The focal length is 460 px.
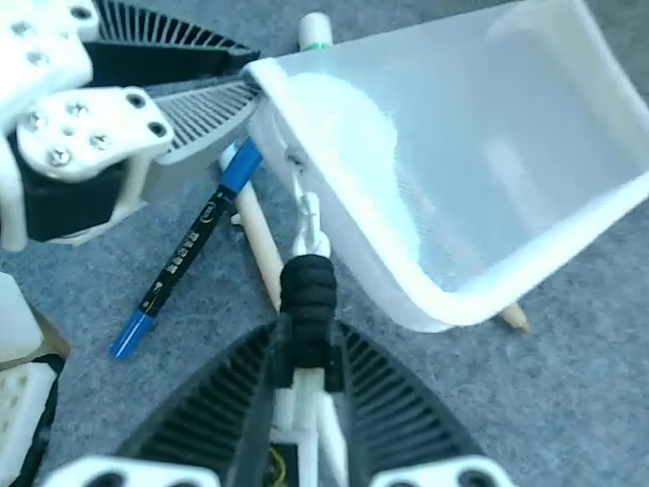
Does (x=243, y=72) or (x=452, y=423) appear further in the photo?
(x=243, y=72)

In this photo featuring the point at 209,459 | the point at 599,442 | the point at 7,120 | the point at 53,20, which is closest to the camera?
the point at 209,459

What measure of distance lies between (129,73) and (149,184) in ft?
0.177

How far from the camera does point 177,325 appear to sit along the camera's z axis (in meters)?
0.236

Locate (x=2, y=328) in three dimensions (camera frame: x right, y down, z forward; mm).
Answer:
(-146, 37, 200)

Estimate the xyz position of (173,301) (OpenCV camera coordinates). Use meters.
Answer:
(-0.085, 0.030, 0.240)

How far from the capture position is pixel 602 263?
0.250 m

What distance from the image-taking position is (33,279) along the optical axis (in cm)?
24.0

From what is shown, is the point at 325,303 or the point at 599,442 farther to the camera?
the point at 599,442

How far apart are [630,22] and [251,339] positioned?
0.325 m

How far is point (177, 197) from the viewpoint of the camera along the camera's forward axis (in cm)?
25.8

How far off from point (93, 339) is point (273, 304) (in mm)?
91

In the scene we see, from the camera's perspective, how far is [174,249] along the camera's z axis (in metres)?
0.248

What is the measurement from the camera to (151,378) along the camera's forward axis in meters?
0.228

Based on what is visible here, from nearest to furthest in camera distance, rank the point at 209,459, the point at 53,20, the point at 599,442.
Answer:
the point at 209,459
the point at 53,20
the point at 599,442

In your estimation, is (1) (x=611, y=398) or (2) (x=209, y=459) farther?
(1) (x=611, y=398)

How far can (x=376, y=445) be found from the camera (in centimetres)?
8.2

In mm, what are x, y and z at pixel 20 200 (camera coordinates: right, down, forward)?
(-75, -10, 109)

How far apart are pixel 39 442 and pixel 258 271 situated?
0.129m

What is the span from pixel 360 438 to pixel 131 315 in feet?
0.619

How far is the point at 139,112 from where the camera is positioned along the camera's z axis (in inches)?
5.01

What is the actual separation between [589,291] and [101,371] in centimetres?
25.5

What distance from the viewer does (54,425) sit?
0.220 m
